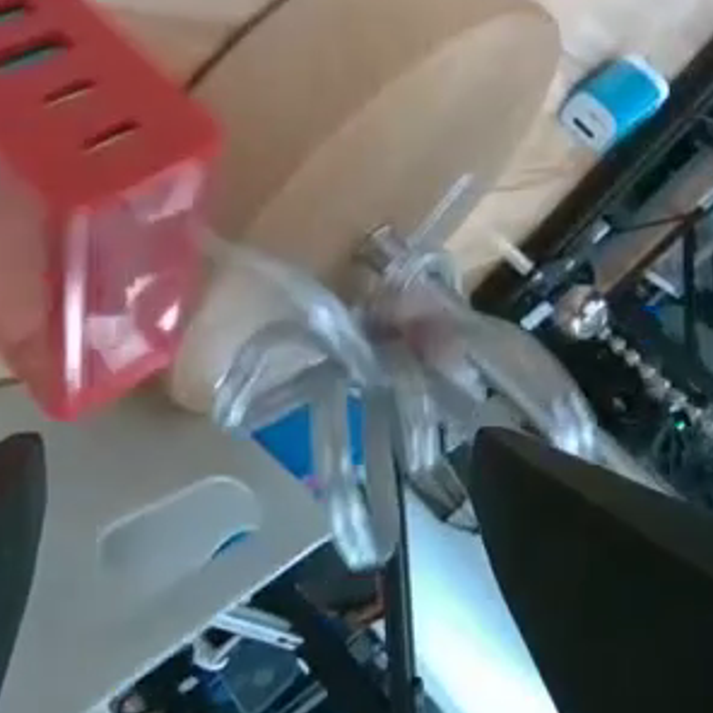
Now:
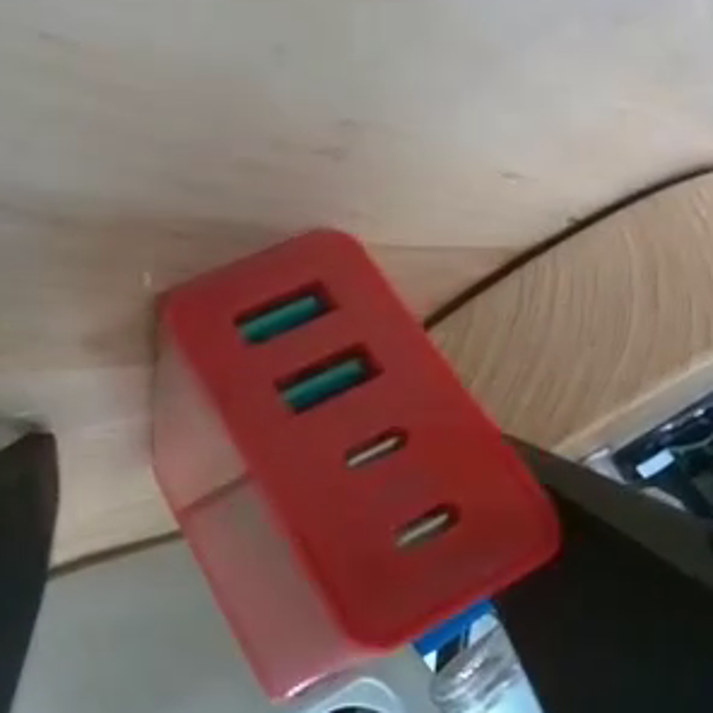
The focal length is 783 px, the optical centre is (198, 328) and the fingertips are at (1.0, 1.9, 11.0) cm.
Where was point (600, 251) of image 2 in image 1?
[302, 15]
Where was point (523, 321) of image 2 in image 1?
[248, 84]
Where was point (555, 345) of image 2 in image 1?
[276, 99]
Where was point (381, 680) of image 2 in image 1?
[238, 478]
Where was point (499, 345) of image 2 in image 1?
[235, 110]
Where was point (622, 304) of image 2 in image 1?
[325, 54]
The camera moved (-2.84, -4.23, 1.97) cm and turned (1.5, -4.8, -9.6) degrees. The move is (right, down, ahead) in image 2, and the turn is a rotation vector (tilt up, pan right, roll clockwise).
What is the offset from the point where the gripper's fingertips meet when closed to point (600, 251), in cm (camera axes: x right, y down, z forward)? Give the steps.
Match in image 1: (302, 15)
Lens distortion: small
With the camera's turn undone = (302, 15) rotated by (-1.5, 4.8, 9.6) degrees = (418, 61)
Disparity in y = 61 - 251 = -190 px
Pixels from centre = 61 - 328 = -267 px
Depth = (focal length * move down - pixels from centre * move ahead) / disparity = (783 * (-4.23) - (-267) * 1.97) / (-190) = (-3312.09 - (-525.99)) / (-190) = -2786.1 / (-190) = 14.7 cm
Right of the camera = (x - centre x) * depth / focal length = (600 - 198) * 14.7 / 783 = 7.5 cm
Down from the camera = (y - centre y) * depth / focal length = (251 - 328) * 14.7 / 783 = -1.4 cm
From the fingertips = (right, down, depth) - fingertips = (7.5, -1.4, 14.7) - (1.0, 1.9, 11.0) = (6.5, -3.3, 3.7) cm
Between the fingers? no
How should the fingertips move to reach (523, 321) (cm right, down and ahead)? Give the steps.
Match in image 1: (248, 84)
Lens distortion: small
With the camera's turn undone = (248, 84) rotated by (-1.5, 4.8, 9.6) degrees = (352, 121)
Disparity in y = 121 - 321 = -200 px
Pixels from centre = 121 - 328 = -207 px
Depth = (focal length * move down - pixels from centre * move ahead) / disparity = (783 * (-4.23) - (-207) * 1.97) / (-200) = (-3312.09 - (-407.79)) / (-200) = -2904.3 / (-200) = 14.5 cm
Right of the camera = (x - centre x) * depth / focal length = (523 - 198) * 14.5 / 783 = 6.0 cm
Down from the camera = (y - centre y) * depth / focal length = (321 - 328) * 14.5 / 783 = -0.1 cm
From the fingertips = (right, down, depth) - fingertips = (6.0, -0.1, 14.5) - (1.0, 1.9, 11.0) = (5.0, -2.0, 3.5) cm
Between the fingers? no
